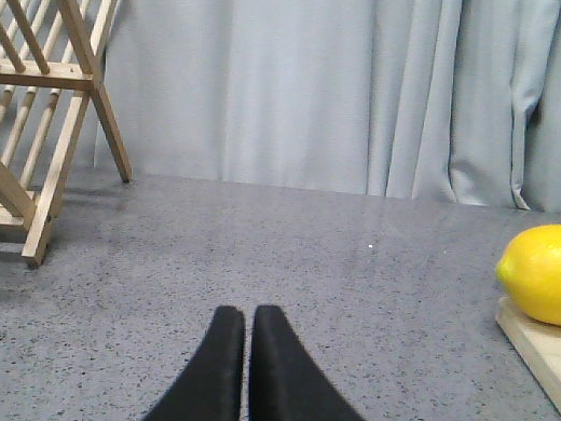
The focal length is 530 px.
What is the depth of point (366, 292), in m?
0.422
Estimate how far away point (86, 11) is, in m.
0.656
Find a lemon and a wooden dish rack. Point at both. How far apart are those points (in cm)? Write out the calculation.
Lemon: pixel (545, 270), depth ≈ 31.9 cm
Wooden dish rack: pixel (49, 24), depth ≈ 62.6 cm
Difference across the image ≈ 47.6 cm
Depth difference = 62.6 − 31.9 = 30.7 cm
Total distance = √(difference across the image² + depth difference²) = √(47.6² + 30.7²) = 56.6 cm
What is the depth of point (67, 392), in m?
0.280
